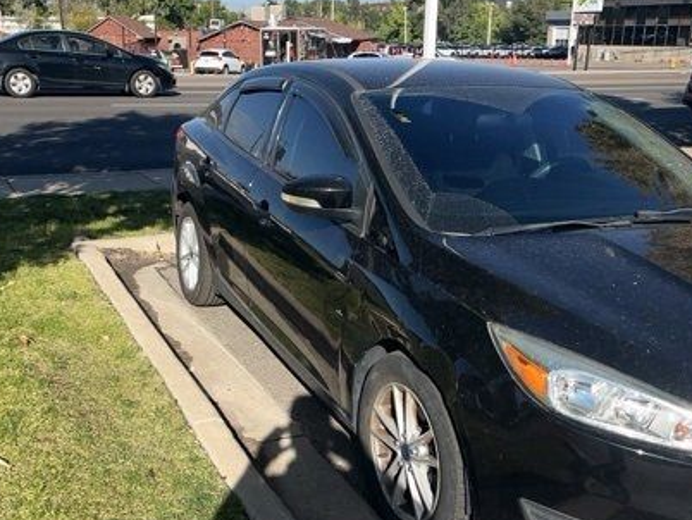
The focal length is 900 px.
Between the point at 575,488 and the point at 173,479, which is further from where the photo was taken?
the point at 173,479

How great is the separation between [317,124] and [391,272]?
1.12 m

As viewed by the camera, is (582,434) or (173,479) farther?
(173,479)

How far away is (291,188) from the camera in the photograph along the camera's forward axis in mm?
3562

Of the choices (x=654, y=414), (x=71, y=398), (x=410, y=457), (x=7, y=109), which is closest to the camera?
(x=654, y=414)

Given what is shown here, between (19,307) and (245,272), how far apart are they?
1.60 m

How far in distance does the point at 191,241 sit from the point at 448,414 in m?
3.05

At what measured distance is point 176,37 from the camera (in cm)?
6848

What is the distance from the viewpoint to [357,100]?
391 cm

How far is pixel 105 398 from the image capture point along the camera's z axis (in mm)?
4119

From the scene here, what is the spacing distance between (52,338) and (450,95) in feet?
8.16

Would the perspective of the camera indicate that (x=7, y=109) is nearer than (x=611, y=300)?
No

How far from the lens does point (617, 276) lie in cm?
299

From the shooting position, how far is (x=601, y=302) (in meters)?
2.81

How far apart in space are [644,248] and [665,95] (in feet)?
87.6

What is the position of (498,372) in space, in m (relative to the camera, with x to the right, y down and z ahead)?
(0.45, 0.33, 2.65)

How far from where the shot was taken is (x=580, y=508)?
251cm

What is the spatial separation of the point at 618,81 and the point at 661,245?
3481 centimetres

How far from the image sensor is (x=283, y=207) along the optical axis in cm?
404

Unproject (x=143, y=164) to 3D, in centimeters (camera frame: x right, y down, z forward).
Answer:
(-251, -119, 1112)

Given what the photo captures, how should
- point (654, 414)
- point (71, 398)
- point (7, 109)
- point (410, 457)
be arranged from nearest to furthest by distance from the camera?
point (654, 414) < point (410, 457) < point (71, 398) < point (7, 109)

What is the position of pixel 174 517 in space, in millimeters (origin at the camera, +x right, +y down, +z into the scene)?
(-616, 925, 3172)

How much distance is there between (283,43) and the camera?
65.0 meters
